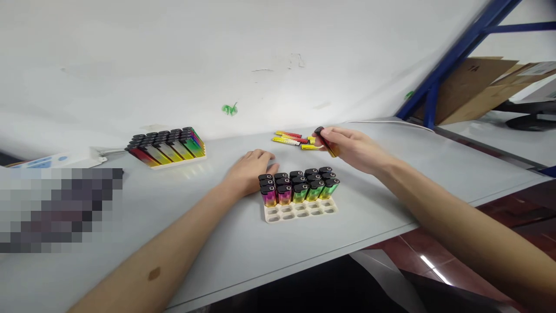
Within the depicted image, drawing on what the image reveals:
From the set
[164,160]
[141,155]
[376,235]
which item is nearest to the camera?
[376,235]

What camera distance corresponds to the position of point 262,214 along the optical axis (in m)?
0.232

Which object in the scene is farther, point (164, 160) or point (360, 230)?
point (164, 160)

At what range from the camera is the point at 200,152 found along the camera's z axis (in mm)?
324

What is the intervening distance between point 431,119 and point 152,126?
2.810 ft

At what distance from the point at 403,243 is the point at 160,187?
1197 mm

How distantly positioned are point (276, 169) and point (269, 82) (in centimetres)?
27.1

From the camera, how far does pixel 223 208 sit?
0.678 ft

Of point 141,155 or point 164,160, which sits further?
point 164,160

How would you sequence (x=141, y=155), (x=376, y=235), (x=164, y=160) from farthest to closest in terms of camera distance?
(x=164, y=160) > (x=141, y=155) > (x=376, y=235)

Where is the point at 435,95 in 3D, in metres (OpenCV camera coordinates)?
(0.503, -0.265, 0.450)

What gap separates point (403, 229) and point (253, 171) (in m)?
0.269

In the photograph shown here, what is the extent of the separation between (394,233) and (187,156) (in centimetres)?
43.1

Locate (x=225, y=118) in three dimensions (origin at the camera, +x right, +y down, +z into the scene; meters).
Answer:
(-0.151, -0.140, 0.376)

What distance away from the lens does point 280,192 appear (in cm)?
18.4

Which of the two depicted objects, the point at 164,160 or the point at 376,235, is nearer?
the point at 376,235

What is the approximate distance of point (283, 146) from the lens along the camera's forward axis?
384mm

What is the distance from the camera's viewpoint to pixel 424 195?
7.66 inches

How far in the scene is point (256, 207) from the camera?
24.0 cm

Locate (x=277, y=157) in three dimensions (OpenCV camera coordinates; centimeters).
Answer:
(-0.9, 0.1, 35.7)

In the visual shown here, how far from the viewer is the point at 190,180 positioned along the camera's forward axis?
1.039 ft

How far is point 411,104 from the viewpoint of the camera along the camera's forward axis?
0.504 meters

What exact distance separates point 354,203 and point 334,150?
129mm
